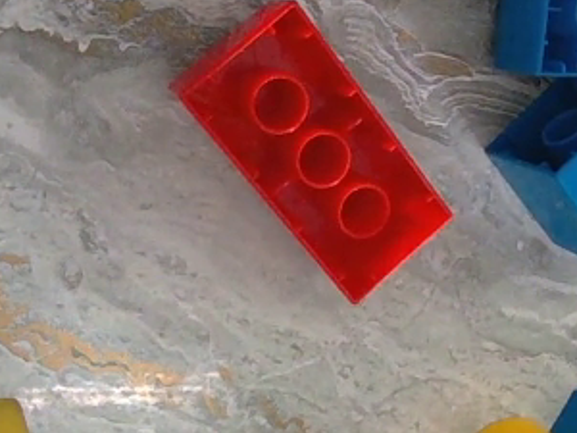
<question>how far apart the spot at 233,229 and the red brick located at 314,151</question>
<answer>3.3 cm</answer>
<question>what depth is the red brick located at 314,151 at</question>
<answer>16.8 cm</answer>
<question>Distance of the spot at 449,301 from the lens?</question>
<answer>21.2 cm</answer>
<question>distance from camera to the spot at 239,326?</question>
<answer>19.5 cm</answer>
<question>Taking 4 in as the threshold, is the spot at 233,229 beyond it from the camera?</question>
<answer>yes</answer>
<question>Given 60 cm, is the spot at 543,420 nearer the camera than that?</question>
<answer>yes</answer>
